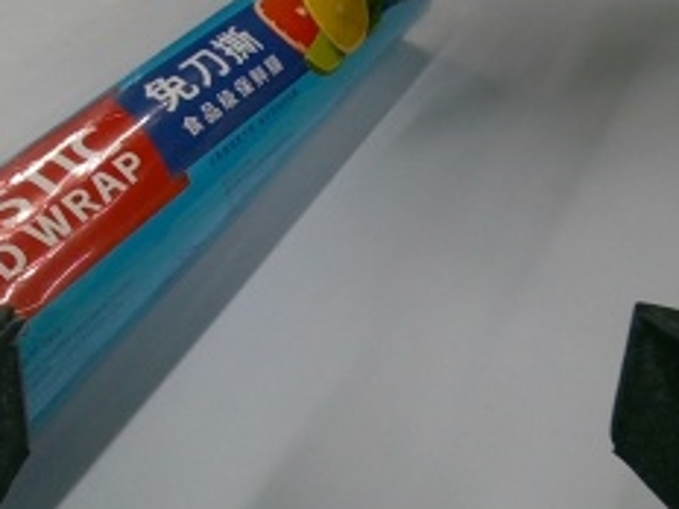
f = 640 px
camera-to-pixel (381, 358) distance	7.4in.
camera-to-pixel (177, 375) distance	7.1in.
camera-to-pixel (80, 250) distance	6.1in.
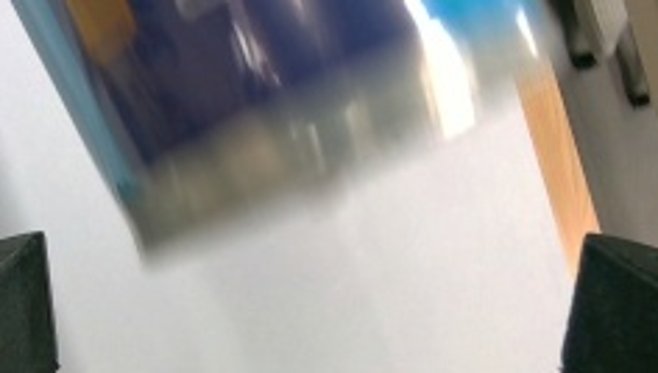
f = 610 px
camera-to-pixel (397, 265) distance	11.7in.
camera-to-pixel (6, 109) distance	7.4in.
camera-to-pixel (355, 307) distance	10.7in.
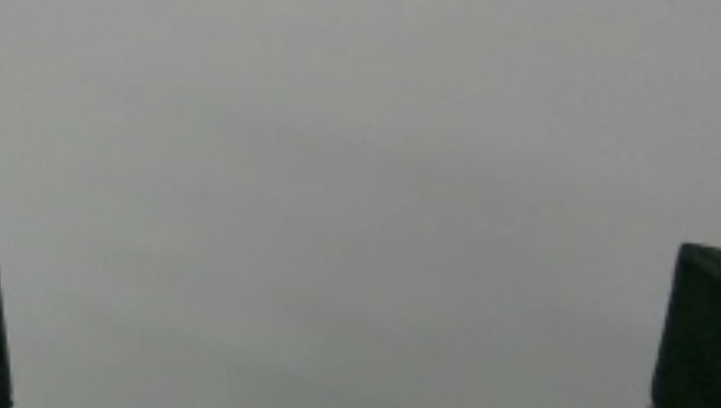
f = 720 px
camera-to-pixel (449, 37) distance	8.7in.
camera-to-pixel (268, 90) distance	7.8in.
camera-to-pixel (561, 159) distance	7.8in.
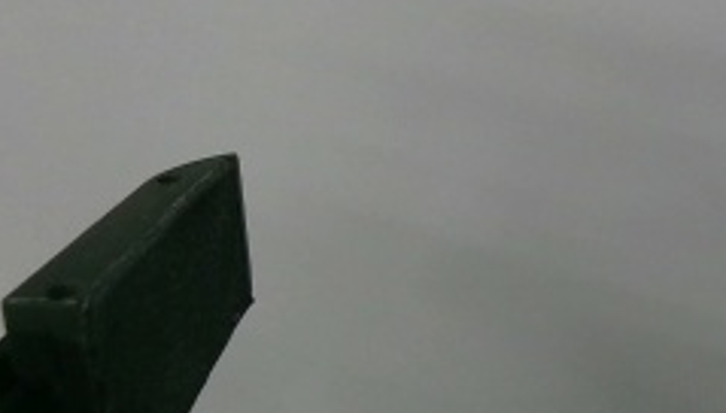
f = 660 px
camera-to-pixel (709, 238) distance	5.3in.
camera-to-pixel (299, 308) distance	5.6in.
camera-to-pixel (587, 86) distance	6.2in.
